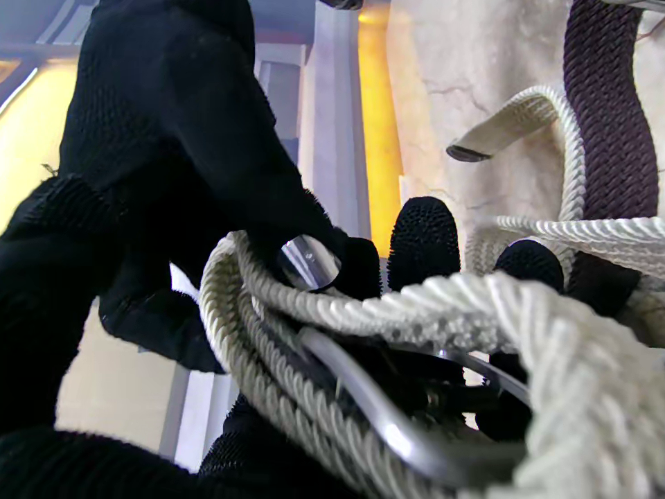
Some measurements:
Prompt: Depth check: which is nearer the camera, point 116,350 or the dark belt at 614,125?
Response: the dark belt at 614,125

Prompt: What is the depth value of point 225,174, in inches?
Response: 3.9 inches

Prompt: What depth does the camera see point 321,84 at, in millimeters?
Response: 718 millimeters

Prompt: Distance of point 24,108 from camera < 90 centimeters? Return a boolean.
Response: true

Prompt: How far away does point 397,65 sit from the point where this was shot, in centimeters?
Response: 68.6 centimeters

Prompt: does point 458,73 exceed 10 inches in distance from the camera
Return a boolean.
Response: true

